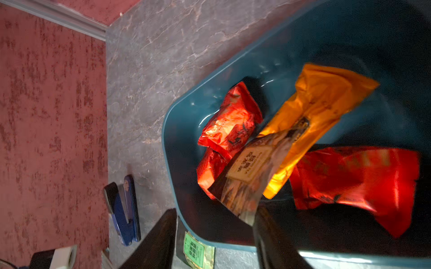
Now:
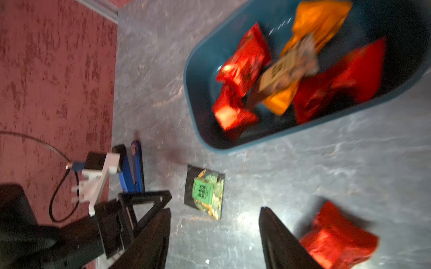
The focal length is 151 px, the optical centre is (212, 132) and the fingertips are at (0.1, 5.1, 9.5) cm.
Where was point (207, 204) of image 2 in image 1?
[198, 266]
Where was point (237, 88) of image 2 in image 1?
[223, 152]
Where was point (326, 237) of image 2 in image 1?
out of view
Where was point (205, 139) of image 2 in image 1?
[185, 217]
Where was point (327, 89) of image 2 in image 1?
[332, 201]
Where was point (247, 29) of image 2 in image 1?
[233, 85]
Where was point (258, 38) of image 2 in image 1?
[246, 100]
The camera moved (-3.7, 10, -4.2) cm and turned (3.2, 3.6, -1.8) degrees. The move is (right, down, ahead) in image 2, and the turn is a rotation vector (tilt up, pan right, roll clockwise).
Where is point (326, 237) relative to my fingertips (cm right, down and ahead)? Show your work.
Same point in image 1: out of view, so can't triangulate
Depth ≈ 16.9 cm
Right of the camera ≈ 12.7 cm
Down from the camera ≈ 11.1 cm
From the fingertips = (right, down, depth) − fingertips = (12.7, 11.1, 16.9) − (0.1, 5.1, 9.5) = (12.6, 6.0, 7.4) cm
Is that point where the fingertips would close? no
